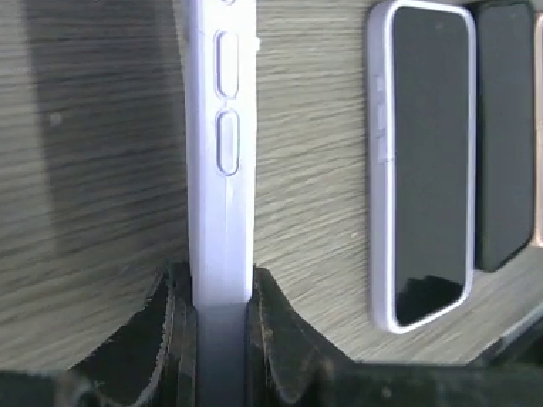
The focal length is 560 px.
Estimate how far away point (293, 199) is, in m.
0.218
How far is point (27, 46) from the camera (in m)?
0.145
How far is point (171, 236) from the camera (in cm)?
18.1
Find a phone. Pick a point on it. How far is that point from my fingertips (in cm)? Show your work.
Where the fingertips would meet: pixel (220, 280), depth: about 14.9 cm
Phone: pixel (420, 41), depth: about 24.8 cm
Ahead = object depth - fingertip depth = 24.8 - 14.9 = 9.9 cm
Right of the fingertips: about 8.7 cm
Down from the fingertips: about -9.4 cm
Total distance = sqrt(ahead^2 + right^2 + down^2) = sqrt(9.9^2 + 8.7^2 + (-9.4)^2) = 16.2 cm
